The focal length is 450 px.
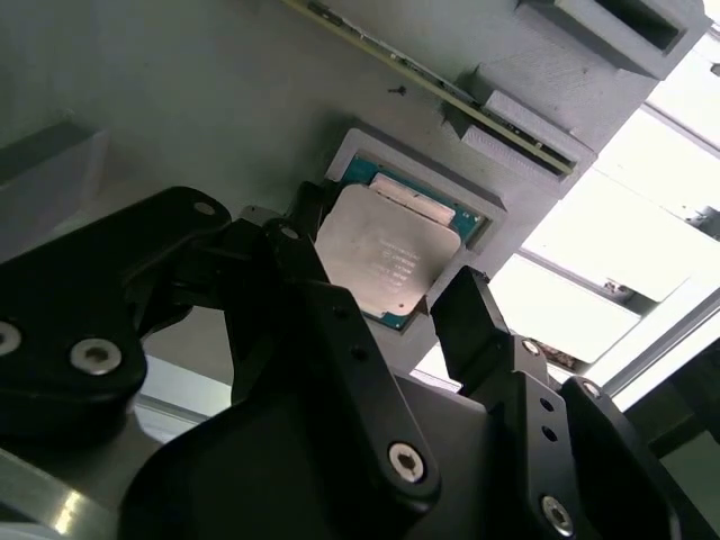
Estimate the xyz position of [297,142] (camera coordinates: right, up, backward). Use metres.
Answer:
(-0.019, 0.040, -0.143)

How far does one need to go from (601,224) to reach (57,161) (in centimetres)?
18.0

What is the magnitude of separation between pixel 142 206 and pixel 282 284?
0.034m

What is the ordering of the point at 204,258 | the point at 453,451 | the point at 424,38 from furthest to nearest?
the point at 424,38
the point at 204,258
the point at 453,451

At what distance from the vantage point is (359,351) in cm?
8.1

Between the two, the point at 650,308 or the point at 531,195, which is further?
the point at 650,308

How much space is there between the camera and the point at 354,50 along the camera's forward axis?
0.128 metres

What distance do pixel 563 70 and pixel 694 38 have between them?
0.105ft

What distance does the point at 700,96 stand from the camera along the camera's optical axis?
14.0 cm

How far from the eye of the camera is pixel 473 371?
0.123 metres

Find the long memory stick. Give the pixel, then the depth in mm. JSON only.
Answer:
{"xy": [449, 95], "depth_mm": 108}

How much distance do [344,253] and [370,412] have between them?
0.084 meters

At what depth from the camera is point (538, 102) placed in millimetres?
134

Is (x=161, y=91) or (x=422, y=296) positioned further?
(x=422, y=296)

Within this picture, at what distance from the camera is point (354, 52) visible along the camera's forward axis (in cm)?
12.8

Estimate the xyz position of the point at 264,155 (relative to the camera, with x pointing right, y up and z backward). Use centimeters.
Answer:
(-3.0, 3.6, -14.5)

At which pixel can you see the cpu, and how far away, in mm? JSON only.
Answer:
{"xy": [388, 253], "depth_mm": 147}

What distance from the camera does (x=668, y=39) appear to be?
0.340 feet

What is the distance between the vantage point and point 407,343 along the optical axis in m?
0.181
